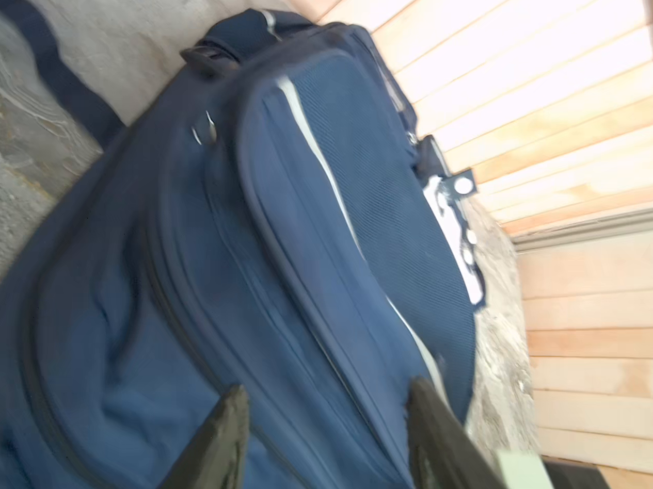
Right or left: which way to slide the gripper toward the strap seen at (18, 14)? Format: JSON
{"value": "left"}

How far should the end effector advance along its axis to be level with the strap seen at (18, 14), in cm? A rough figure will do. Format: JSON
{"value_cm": 20}

